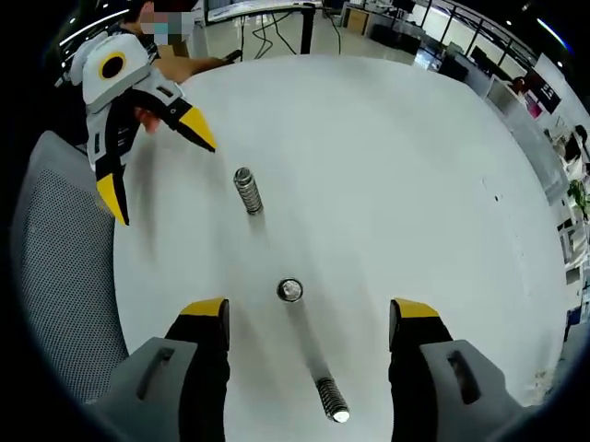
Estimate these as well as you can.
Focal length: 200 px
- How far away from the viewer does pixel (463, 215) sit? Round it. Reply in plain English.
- The camera sees pixel (463, 215) at a depth of 20 cm.
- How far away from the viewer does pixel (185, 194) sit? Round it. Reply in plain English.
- The camera sees pixel (185, 194) at a depth of 19 cm.
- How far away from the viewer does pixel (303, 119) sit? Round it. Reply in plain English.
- The camera sees pixel (303, 119) at a depth of 24 cm.
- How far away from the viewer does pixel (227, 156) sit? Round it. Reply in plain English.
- The camera sees pixel (227, 156) at a depth of 21 cm.
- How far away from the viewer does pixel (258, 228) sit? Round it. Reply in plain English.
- The camera sees pixel (258, 228) at a depth of 18 cm.
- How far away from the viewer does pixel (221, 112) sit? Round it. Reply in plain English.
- The camera sees pixel (221, 112) at a depth of 25 cm.
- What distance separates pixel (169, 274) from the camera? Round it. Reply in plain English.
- From the viewpoint of this photo, pixel (169, 274) is 15 cm away.
